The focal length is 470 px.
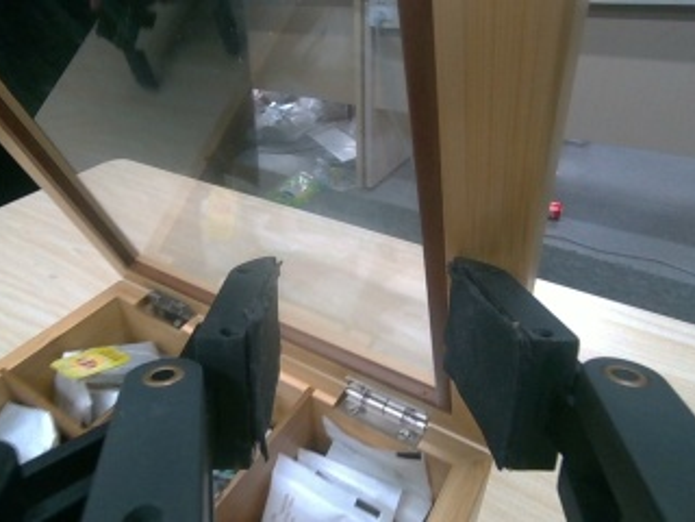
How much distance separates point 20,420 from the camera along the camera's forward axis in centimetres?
20.5

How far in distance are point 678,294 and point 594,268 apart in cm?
21.0

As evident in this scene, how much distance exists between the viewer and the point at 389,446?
19.5 centimetres

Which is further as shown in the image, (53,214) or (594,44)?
(594,44)

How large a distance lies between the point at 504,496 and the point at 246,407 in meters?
0.22

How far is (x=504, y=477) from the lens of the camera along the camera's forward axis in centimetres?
25.5

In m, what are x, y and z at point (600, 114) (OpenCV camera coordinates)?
(0.696, -0.405, 1.338)

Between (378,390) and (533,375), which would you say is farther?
(378,390)

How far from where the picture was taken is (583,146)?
2.07 metres

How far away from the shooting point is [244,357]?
7.1 centimetres

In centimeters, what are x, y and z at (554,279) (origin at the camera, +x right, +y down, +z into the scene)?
(58.5, 5.3, 137.0)

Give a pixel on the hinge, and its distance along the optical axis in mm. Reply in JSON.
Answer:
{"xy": [385, 409], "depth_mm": 203}

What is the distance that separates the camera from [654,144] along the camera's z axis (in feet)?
4.36

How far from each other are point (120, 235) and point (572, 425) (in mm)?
245

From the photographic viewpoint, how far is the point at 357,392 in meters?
0.21

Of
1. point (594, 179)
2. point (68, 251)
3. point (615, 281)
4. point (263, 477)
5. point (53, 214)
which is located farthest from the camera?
point (594, 179)

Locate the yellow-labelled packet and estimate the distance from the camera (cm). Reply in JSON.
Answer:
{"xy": [92, 359], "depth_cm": 23.6}

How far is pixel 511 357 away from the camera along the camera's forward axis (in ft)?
0.25

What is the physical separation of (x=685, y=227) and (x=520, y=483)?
5.443ft
